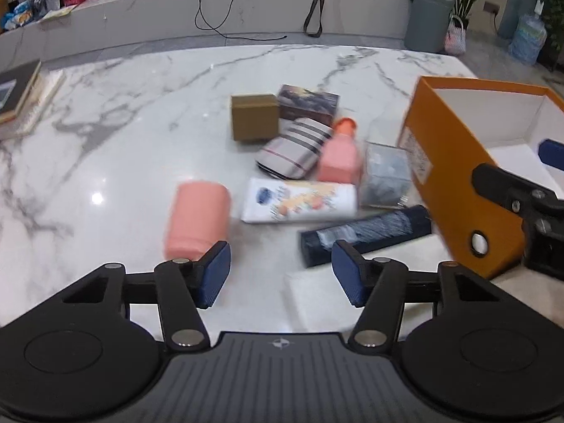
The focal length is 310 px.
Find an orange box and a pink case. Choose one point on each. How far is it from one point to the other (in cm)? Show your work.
Orange box: pixel (460, 123), depth ≈ 25.6 cm
Pink case: pixel (201, 208), depth ≈ 26.2 cm
Offset in the image plane ≈ 25.0 cm
Depth offset = 26.2 − 25.6 = 0.6 cm
Straight-line distance = √(offset in the image plane² + depth offset²) = √(25.0² + 0.6²) = 25.0 cm
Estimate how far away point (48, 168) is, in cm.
35.7
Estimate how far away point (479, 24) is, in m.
1.908
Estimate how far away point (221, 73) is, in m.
0.527
